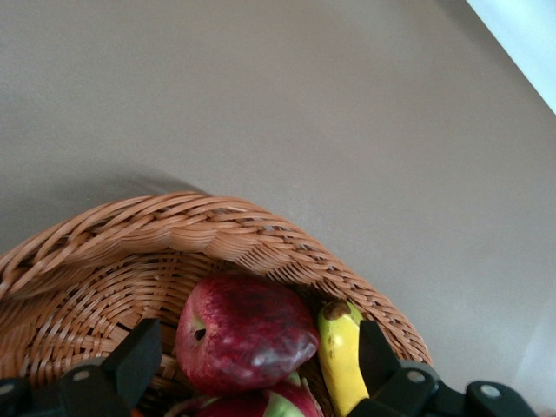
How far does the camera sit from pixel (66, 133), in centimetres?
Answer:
Pixel (66, 133) sits about 19.6 centimetres away.
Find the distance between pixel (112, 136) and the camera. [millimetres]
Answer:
Close to 206 millimetres.
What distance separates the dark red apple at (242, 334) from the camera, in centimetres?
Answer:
The dark red apple at (242, 334) sits about 18.1 centimetres away.
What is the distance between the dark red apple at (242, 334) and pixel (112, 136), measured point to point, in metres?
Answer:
I'd say 0.142 metres.
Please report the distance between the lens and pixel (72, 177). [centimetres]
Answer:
19.9 centimetres from the camera.
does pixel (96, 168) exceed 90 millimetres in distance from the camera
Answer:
Yep
